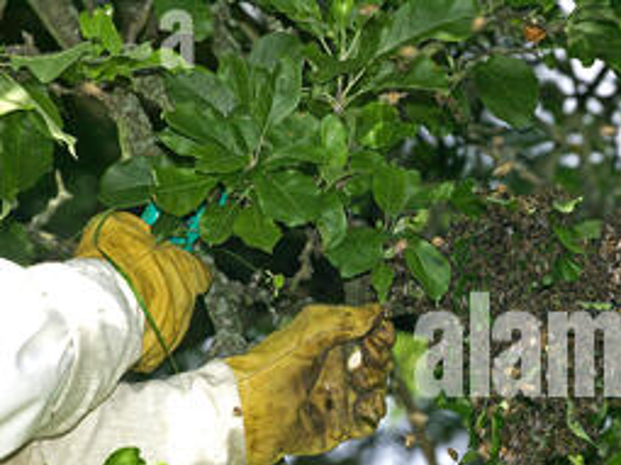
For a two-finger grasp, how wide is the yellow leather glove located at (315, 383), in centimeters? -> 10.4
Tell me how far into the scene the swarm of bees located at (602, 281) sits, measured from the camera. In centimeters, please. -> 154.2
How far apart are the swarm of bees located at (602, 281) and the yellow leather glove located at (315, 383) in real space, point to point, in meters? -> 0.236
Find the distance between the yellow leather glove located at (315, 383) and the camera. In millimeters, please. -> 1593
